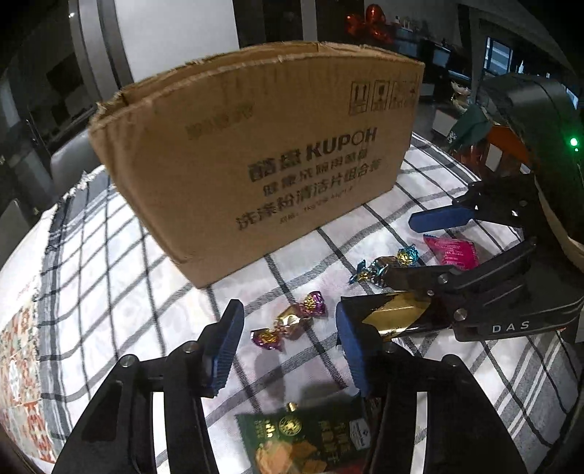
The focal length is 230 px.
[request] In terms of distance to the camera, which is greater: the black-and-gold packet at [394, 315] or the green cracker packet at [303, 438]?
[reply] The black-and-gold packet is further.
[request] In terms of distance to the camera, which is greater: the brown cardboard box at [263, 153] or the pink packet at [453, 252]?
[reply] The pink packet is further.
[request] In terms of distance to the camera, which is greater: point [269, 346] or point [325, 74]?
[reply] Point [269, 346] is further.
